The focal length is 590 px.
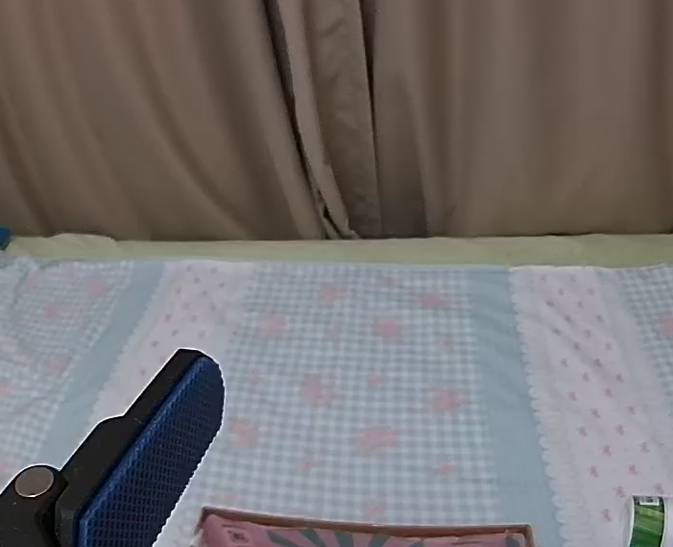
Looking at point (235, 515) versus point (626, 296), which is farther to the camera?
point (626, 296)

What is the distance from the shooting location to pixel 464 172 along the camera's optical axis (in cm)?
99.0

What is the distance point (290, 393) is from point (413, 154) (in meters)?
0.451

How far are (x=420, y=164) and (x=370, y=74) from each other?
0.579 ft

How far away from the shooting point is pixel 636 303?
0.882 meters

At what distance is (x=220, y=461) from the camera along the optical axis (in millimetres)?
756

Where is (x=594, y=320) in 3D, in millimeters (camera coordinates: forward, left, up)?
(873, -403, -81)

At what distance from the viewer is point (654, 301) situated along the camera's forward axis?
2.883ft

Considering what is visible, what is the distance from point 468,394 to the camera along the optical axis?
2.625 ft

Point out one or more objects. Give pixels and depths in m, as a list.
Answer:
- bed (377, 361): 0.881 m

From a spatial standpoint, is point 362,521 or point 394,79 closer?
point 362,521

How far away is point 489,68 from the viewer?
863 millimetres

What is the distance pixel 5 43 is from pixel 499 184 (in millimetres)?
996

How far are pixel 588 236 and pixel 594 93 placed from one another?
1.001 ft

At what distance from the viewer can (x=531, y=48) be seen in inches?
32.75

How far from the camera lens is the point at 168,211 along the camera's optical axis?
110.3cm

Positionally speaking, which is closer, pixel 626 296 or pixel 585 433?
pixel 585 433

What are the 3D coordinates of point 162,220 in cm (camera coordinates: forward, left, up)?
(112.6, 34.3, 9.4)
